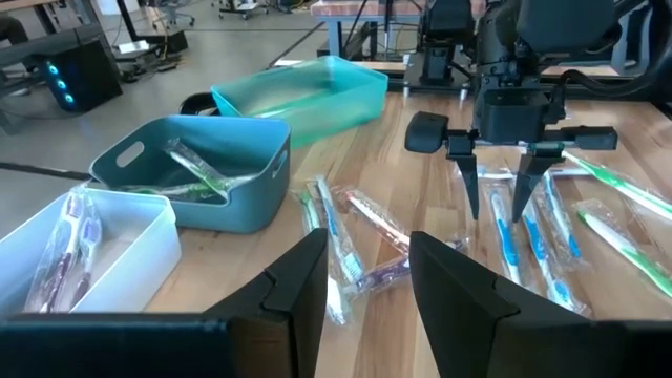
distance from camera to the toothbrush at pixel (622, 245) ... 32.7 cm
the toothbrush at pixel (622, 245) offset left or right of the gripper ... right 26.6 cm
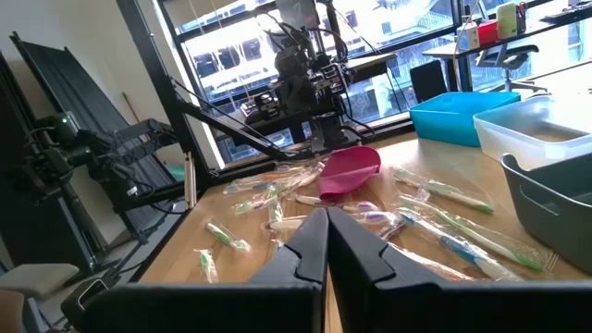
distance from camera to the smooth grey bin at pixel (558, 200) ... 24.9 cm
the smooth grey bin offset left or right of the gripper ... right 20.2 cm
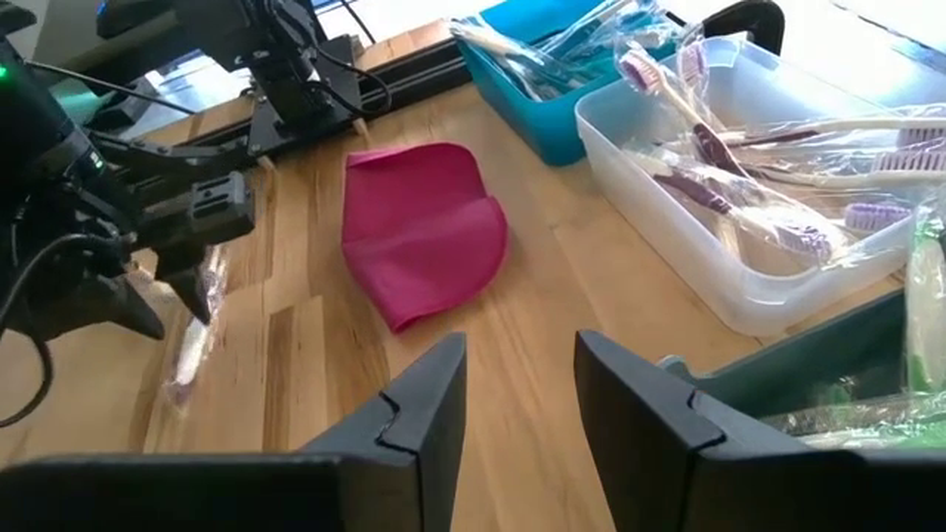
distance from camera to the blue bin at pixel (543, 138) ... 36.9 cm
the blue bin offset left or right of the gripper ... right 3.5 cm
